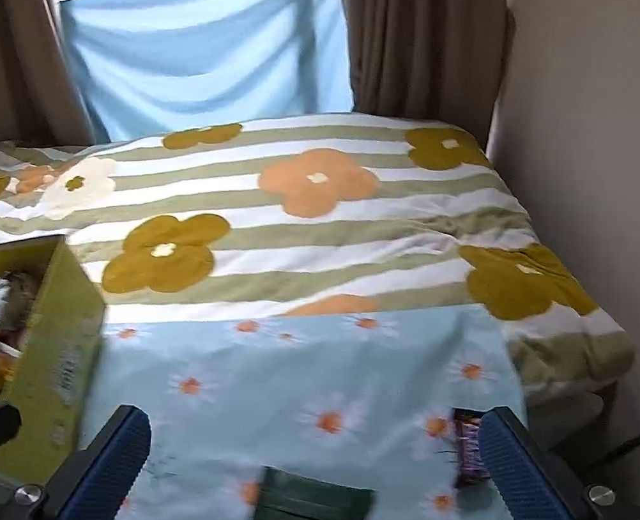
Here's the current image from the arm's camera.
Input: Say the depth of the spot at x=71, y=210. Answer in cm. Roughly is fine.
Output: 93 cm
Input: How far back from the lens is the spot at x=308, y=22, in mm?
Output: 1238 mm
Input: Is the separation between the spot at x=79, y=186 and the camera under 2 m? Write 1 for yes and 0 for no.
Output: 1
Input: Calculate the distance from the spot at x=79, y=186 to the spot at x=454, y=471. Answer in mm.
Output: 1166 mm
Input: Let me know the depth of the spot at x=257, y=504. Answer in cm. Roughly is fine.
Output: 27 cm
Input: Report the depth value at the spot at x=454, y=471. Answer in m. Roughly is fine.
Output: 0.29 m
